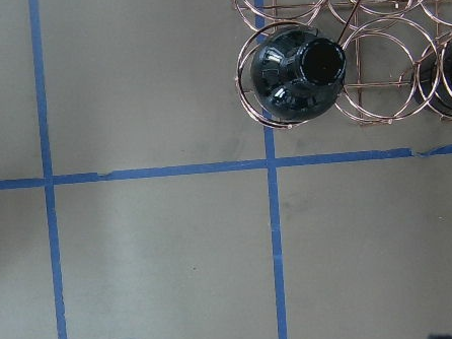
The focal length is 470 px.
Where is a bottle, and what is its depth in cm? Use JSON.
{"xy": [298, 65], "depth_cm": 25.9}
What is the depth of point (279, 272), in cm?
52.2
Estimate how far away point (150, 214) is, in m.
0.520
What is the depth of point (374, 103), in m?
0.513
